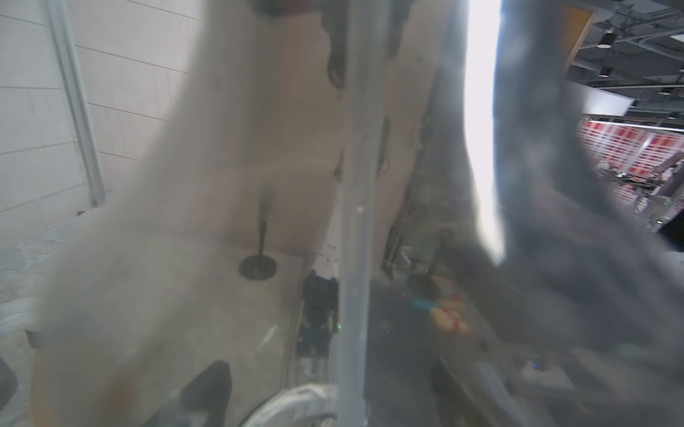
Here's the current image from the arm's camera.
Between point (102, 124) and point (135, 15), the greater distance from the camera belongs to point (102, 124).
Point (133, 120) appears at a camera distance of 26.4 inches.
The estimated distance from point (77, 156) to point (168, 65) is 14.5 inches.
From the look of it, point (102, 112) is 26.0 inches from the camera.
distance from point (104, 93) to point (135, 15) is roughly 8.3 inches
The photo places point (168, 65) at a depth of 24.2 inches.
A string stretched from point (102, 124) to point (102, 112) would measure 1.3 inches.
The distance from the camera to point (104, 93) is 25.2 inches.
